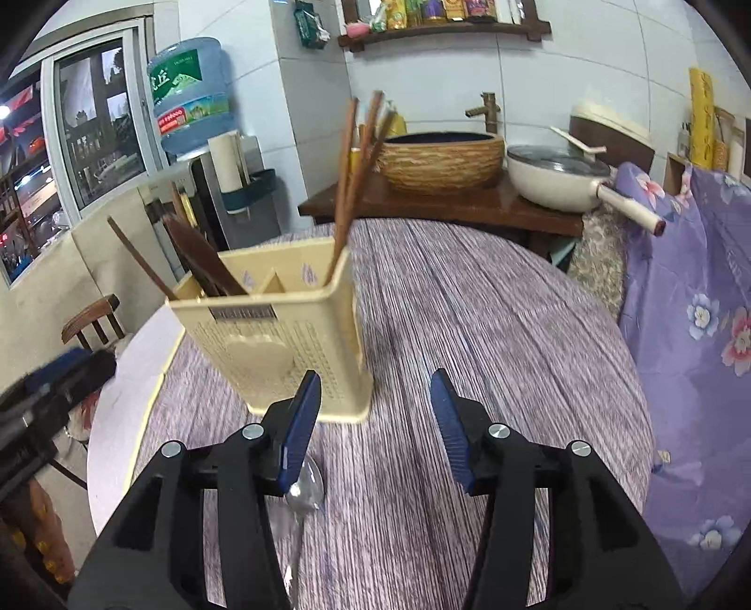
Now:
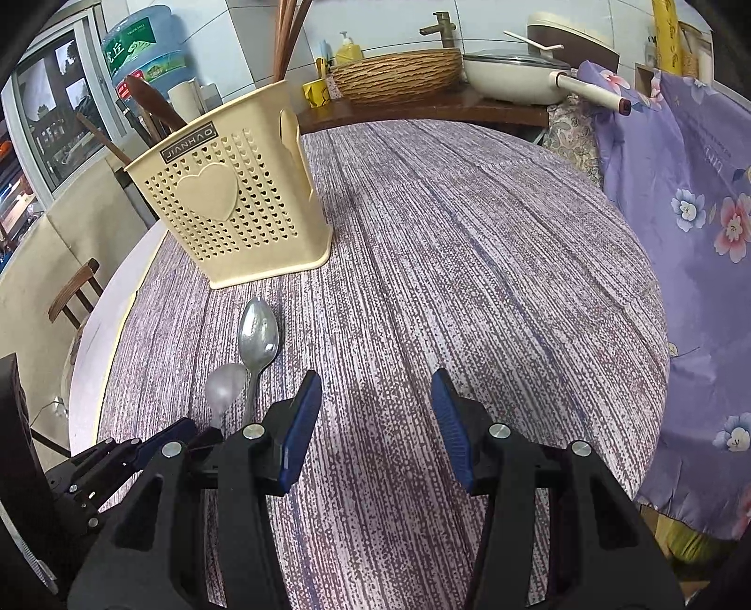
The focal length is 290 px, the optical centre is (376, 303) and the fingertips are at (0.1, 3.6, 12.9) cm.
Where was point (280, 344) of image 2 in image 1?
[323, 494]
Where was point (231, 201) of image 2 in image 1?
[283, 368]
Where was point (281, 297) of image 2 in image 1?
[323, 447]
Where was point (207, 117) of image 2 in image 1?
[268, 300]
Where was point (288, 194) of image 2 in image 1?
[341, 371]
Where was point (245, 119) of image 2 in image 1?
[310, 314]
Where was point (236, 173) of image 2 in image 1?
[292, 350]
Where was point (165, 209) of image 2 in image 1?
[210, 350]
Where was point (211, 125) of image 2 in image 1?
[270, 308]
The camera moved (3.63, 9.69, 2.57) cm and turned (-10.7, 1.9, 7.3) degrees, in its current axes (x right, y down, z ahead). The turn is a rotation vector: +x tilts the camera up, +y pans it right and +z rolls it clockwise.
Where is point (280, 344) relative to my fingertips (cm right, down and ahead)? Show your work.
Match in image 1: (323, 494)
Lens distortion: too large to triangulate
Depth ≈ 20.3 cm
Right of the camera ≈ -7.0 cm
Down from the camera ≈ 3.0 cm
Offset = (right, down, depth) − fingertips = (-7.0, 3.0, 20.3) − (0.1, 3.6, 12.9) = (-7.1, -0.6, 7.4) cm
Between the fingers? no
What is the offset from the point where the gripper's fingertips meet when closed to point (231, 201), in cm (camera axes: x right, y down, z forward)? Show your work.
Match in image 1: (283, 368)
Lens distortion: too large to triangulate
Depth ≈ 18.9 cm
Right of the camera ≈ -11.0 cm
Down from the camera ≈ -7.7 cm
Offset = (right, down, depth) − fingertips = (-11.0, -7.7, 18.9) − (0.1, 3.6, 12.9) = (-11.1, -11.3, 6.0) cm
Between the fingers? no
